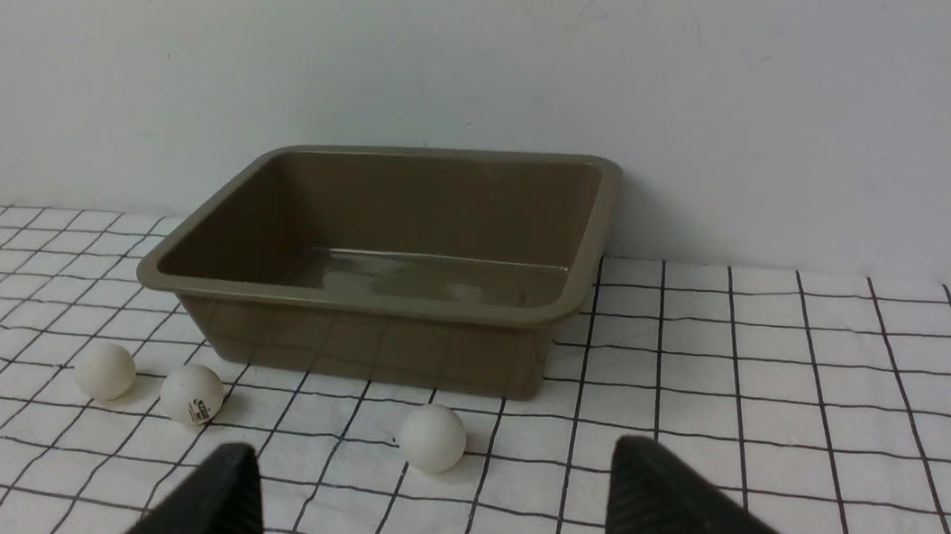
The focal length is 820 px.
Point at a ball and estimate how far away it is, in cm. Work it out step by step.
Pixel: (430, 438)
Edges: (417, 409), (449, 468)
Size in the image = √((449 − 417)² + (468 − 409)²) = 67 px
Actual size ≈ 3.8 cm
Depth = focal length × actual size / size in the image = 820 × 3.8 / 67 = 46.5 cm
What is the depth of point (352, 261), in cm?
70.9
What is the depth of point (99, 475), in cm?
52.0
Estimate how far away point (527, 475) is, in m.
0.477
